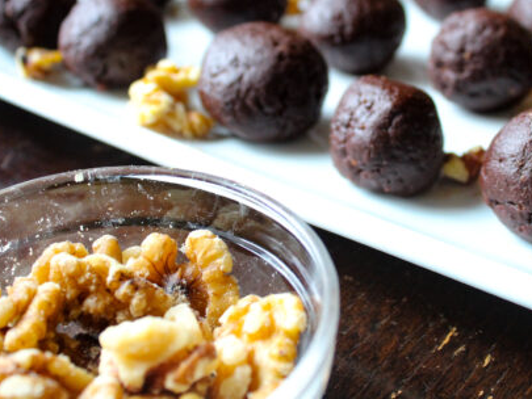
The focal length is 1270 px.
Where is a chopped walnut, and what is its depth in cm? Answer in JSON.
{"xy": [158, 353], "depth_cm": 21.6}
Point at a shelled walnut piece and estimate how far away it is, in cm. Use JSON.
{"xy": [168, 101], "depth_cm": 33.2}
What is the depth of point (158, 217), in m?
0.260
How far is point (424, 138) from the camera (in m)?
0.303
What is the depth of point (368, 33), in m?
0.360
